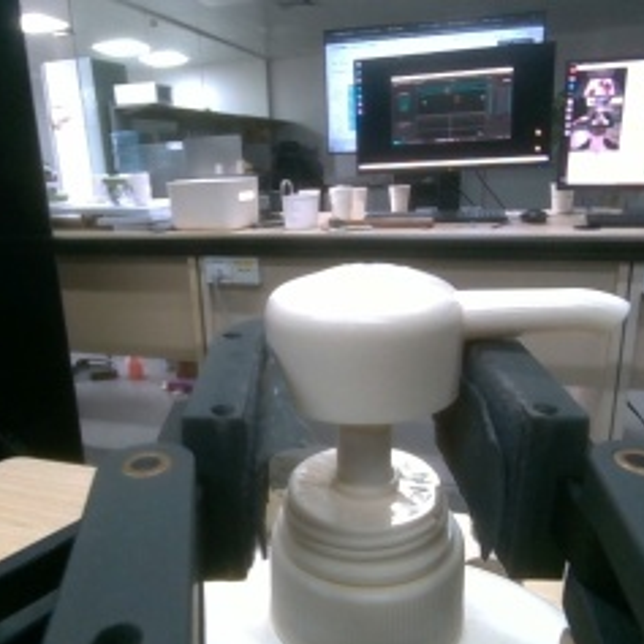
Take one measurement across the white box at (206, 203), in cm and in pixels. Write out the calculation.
Real size ≈ 25.8 cm
Edge pixels: (172, 203), (256, 203)
Size in pixels = 256 − 172 = 84 px
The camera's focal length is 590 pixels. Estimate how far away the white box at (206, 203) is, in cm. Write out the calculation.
Depth = focal length × real size / size in pixels = 590 × 25.8 / 84 = 181.2 cm
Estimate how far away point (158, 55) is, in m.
4.616
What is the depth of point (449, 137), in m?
1.858
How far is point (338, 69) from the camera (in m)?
3.786
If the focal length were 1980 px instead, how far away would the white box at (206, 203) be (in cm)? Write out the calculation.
Depth = focal length × real size / size in pixels = 1980 × 25.8 / 84 = 608.1 cm
